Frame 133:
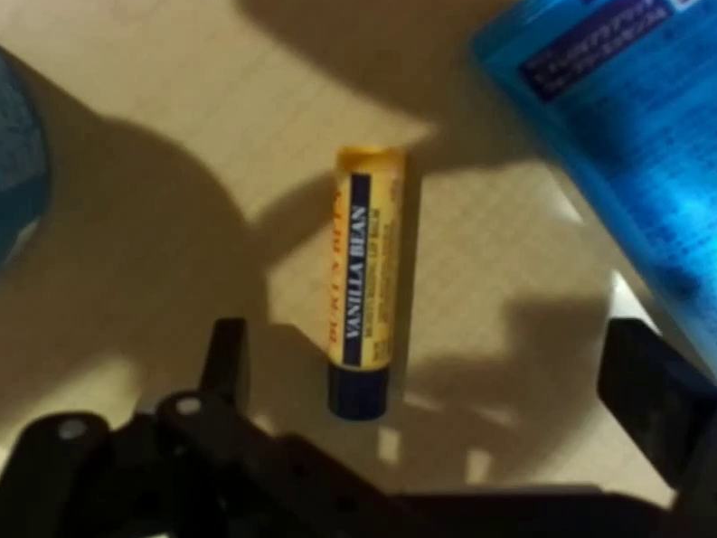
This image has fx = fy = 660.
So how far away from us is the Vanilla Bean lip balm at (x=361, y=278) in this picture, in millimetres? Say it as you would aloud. One hundred fifty-four millimetres.
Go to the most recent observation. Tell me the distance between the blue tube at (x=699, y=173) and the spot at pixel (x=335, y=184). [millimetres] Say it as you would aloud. Seventy-eight millimetres.
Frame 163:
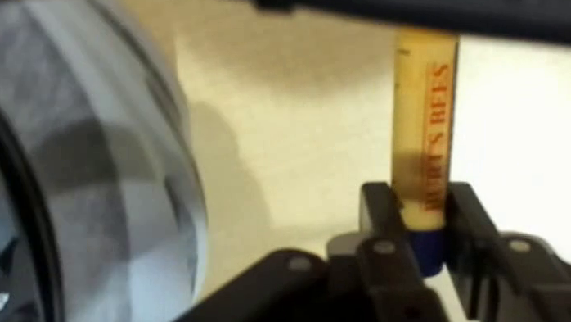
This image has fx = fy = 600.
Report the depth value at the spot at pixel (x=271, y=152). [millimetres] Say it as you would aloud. Two hundred sixty-one millimetres.
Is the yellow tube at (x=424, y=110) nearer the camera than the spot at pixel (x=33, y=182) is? No.
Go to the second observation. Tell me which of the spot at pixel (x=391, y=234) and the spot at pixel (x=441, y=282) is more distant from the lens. The spot at pixel (x=441, y=282).
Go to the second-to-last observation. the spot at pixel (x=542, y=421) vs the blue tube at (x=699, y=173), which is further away The spot at pixel (x=542, y=421).
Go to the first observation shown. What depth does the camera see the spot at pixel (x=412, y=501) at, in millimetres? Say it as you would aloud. Ninety-five millimetres.
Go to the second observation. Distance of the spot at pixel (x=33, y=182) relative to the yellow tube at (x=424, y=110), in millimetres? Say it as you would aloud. Ninety-two millimetres.
